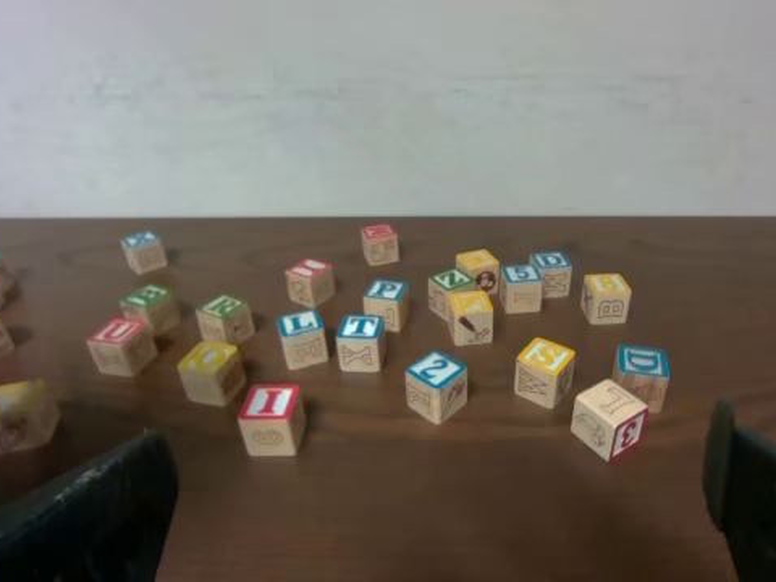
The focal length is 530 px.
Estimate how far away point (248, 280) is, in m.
0.503
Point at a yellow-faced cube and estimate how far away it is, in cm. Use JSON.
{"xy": [15, 417], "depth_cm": 31.0}
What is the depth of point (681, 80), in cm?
54.4
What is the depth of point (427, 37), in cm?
53.1
